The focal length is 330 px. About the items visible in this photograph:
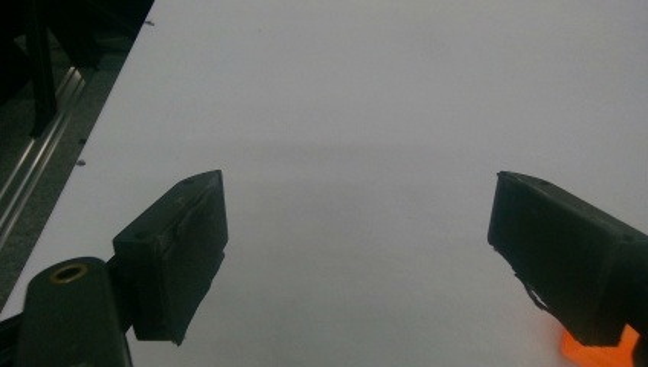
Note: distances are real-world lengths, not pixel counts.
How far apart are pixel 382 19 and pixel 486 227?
17.9 centimetres

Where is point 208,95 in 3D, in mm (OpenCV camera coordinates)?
(-68, -51, 193)

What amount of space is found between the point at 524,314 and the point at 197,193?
0.131 meters

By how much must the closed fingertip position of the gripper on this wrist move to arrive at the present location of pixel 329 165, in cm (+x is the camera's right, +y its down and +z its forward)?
(-0.7, -1.1, 5.7)

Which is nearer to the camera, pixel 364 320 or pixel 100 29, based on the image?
pixel 364 320

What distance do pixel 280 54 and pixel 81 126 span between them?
43.83 inches

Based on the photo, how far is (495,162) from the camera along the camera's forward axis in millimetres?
176

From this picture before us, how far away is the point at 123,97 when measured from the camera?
190 mm

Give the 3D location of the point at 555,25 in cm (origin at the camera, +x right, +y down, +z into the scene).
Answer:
(18.6, -12.8, 26.5)

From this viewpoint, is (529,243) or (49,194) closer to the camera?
(529,243)

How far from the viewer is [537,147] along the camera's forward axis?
18.5cm

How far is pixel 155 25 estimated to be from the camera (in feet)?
0.758

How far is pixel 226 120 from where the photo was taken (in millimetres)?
183

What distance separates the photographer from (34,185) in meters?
0.910

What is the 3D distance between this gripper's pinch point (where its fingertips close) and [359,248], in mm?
42

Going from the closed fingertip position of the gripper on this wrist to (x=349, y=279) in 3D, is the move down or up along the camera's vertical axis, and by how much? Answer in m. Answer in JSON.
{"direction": "down", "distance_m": 0.037}

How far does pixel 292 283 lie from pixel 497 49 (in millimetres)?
222

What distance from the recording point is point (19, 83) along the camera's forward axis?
1.005 meters

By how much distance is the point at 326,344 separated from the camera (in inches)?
4.76

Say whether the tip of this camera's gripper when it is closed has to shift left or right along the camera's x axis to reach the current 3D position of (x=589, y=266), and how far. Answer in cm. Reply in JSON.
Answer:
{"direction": "right", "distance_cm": 4.4}

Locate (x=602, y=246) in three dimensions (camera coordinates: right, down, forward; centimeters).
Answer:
(5.4, 1.2, 6.4)

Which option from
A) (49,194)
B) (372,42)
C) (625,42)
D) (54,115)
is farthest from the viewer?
(54,115)

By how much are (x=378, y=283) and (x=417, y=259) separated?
0.070 ft

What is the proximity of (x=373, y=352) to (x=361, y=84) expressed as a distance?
15.0 cm

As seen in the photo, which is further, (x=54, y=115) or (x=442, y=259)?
(x=54, y=115)

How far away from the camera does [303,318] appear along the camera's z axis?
12.6cm

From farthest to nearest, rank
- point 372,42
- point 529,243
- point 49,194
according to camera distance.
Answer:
point 49,194, point 372,42, point 529,243
